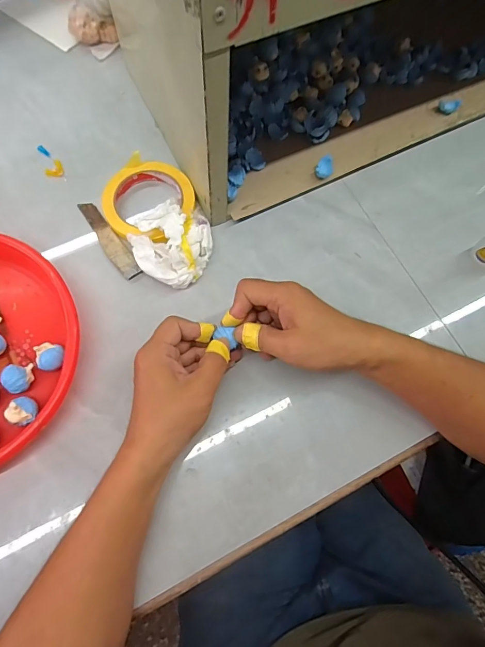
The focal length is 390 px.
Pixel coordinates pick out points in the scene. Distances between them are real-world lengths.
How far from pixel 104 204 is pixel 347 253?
0.948 feet

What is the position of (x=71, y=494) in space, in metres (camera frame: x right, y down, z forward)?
(-0.161, 0.161, 0.369)

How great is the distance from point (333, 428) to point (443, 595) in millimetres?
238

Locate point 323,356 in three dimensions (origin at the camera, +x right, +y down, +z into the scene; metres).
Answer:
(0.071, 0.029, 0.342)

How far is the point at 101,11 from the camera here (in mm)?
504

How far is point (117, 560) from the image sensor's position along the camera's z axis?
30.9 centimetres

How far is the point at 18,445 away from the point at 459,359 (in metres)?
0.403

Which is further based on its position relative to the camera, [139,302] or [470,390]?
[139,302]

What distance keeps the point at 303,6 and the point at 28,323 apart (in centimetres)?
37.7

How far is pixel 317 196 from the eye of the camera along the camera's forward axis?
0.483 m

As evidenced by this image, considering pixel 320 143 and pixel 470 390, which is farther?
pixel 320 143

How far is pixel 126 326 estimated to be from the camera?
421 millimetres

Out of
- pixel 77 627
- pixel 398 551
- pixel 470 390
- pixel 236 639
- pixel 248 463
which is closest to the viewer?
pixel 77 627

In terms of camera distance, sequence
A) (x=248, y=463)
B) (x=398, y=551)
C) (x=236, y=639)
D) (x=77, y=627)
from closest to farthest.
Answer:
1. (x=77, y=627)
2. (x=248, y=463)
3. (x=236, y=639)
4. (x=398, y=551)

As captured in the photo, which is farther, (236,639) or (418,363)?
(236,639)

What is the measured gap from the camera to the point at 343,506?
0.526 metres

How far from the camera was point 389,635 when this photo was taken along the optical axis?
37.5 centimetres

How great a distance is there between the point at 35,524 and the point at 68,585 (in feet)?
0.304

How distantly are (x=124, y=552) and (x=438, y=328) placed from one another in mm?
377

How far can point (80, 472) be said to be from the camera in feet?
1.226

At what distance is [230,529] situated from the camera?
0.363m

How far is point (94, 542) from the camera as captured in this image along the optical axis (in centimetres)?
30.2

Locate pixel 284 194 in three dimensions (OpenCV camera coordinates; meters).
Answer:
(0.050, -0.154, 0.468)
